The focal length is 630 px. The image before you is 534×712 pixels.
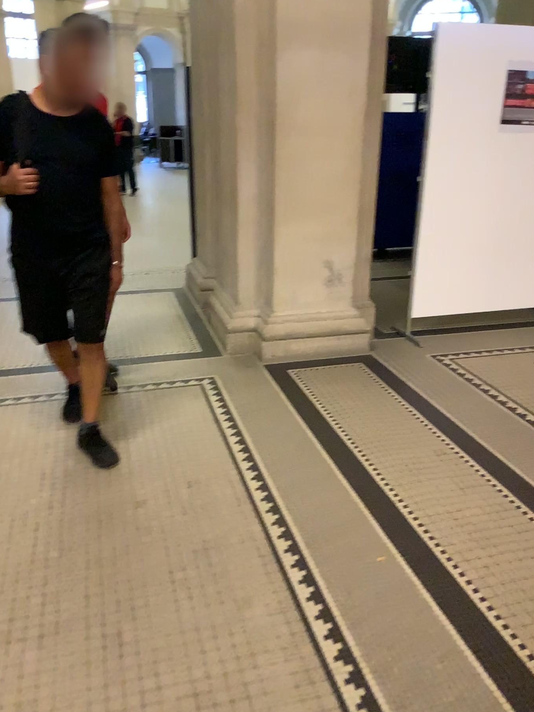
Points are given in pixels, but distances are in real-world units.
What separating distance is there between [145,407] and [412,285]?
2.03m

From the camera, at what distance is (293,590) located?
2.00 metres

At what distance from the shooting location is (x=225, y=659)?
174 centimetres

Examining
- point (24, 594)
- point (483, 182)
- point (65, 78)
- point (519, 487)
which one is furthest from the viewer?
point (483, 182)

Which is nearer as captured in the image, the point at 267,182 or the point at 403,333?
the point at 267,182

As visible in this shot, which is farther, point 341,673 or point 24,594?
point 24,594

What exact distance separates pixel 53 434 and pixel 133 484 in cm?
63

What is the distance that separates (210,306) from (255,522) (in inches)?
82.5

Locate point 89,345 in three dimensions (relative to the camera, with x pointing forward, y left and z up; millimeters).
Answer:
(2719, 766, 47)

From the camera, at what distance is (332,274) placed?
396cm

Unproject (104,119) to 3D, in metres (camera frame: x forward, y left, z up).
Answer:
(2.56, 0.66, 0.96)

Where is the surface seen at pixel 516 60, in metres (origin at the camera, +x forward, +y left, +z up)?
(3.88, -1.55, 1.83)

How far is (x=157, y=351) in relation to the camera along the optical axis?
3988 mm

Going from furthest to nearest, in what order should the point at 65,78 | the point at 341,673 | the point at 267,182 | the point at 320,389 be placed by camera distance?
the point at 267,182 > the point at 320,389 > the point at 65,78 > the point at 341,673

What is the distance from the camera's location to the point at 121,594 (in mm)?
1982

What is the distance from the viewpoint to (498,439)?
2937 millimetres

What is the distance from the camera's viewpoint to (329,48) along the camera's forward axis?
3.44 meters

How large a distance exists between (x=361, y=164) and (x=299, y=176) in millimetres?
425

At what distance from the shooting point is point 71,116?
2.50 m

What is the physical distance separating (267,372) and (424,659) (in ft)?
6.98

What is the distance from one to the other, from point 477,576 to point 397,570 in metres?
0.26

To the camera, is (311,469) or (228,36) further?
(228,36)

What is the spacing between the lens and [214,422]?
310cm
